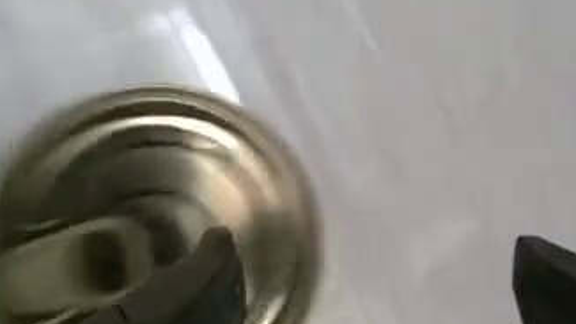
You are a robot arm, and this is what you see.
- Poking the gold-topped tin seen at column 112, row 236 so it moves away from the image's vertical centre line: left or right side?
= right
- Which side border of the image, left or right, has more space between it and the gold-topped tin seen at column 112, row 236?
= right
